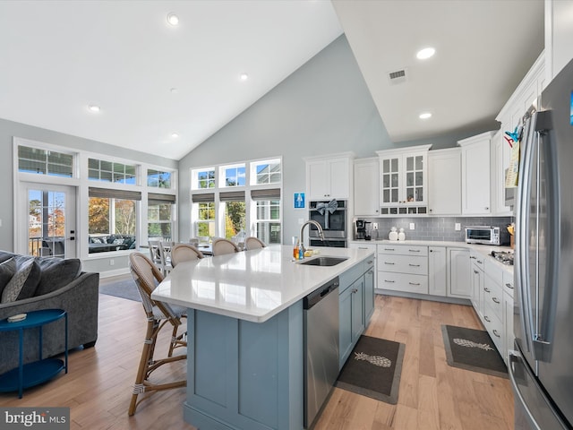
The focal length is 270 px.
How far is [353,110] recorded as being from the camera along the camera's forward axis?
5.23m

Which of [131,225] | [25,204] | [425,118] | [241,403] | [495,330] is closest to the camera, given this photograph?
[241,403]

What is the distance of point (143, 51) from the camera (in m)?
4.14

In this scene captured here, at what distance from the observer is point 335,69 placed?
211 inches

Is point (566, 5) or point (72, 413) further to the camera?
point (72, 413)

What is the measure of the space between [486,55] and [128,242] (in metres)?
7.25

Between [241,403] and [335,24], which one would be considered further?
[335,24]

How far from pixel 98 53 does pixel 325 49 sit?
404cm

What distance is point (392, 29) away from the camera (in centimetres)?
206

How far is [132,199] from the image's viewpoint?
6.41 meters

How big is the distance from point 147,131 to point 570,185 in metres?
6.67

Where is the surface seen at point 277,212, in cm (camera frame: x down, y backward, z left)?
(-5, -619, 20)

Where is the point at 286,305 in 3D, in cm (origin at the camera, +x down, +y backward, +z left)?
(41, -122, 0)

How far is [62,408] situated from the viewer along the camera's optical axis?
180 cm

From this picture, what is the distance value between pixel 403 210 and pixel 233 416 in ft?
13.1

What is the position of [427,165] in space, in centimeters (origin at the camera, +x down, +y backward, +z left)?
(-80, -427, -227)

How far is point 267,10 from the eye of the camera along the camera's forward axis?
409 centimetres

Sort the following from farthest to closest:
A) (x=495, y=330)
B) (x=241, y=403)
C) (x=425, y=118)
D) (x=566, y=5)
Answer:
(x=425, y=118) > (x=495, y=330) > (x=241, y=403) > (x=566, y=5)

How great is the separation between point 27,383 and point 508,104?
16.1 feet

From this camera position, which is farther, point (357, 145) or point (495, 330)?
point (357, 145)

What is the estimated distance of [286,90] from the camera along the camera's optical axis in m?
5.95

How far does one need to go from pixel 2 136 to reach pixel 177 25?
351 cm

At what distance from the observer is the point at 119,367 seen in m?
2.30
